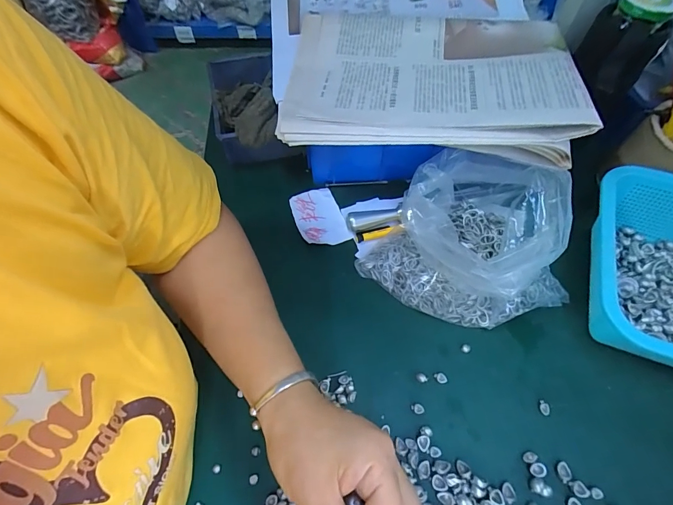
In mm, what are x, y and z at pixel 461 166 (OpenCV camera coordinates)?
(128, -88, 375)

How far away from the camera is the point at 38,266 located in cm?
15.1

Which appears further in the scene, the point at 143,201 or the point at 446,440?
the point at 446,440

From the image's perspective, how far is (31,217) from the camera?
14.6 cm

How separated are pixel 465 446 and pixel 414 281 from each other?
0.482 feet

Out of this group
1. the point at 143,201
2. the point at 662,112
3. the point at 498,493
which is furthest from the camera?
the point at 662,112

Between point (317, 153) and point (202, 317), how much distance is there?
0.22 metres

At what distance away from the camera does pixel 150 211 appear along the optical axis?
0.22 metres

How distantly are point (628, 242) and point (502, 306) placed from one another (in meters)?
0.17

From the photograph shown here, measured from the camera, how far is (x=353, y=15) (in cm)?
44.1

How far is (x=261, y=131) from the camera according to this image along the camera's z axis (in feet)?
1.28

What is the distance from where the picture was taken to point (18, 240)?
14.4cm

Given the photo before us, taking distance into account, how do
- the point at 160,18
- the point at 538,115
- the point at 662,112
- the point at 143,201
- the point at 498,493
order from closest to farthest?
the point at 143,201 → the point at 498,493 → the point at 538,115 → the point at 662,112 → the point at 160,18

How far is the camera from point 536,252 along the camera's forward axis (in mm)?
286

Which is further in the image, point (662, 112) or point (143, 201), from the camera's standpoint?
point (662, 112)

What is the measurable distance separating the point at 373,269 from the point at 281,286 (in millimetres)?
95

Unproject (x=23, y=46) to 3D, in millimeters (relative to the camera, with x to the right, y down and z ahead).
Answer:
(-132, -87, 154)

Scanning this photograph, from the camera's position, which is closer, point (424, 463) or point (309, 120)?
point (424, 463)

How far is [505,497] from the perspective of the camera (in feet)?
0.92

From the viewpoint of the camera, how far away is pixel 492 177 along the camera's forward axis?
37.2cm

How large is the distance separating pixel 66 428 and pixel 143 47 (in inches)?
106.47

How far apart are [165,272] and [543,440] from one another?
0.34 metres

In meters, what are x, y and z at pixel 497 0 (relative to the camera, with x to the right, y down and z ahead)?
(0.187, -0.294, 0.426)
